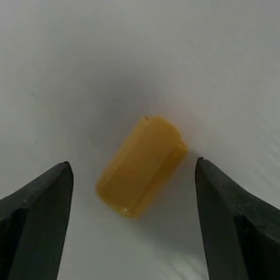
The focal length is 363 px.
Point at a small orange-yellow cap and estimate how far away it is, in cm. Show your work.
Position in the image: (142, 166)
Endpoints: (111, 207), (173, 124)
Size in pixels = √((173 − 111)² + (207 − 124)²) = 104 px
True size ≈ 4.1 cm
Distance from the camera = focal length × true size ÷ size in pixels = 363 × 4.1 ÷ 104 = 14.3 cm
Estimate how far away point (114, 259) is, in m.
0.163
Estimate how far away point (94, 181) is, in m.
0.164
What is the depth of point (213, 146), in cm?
14.9
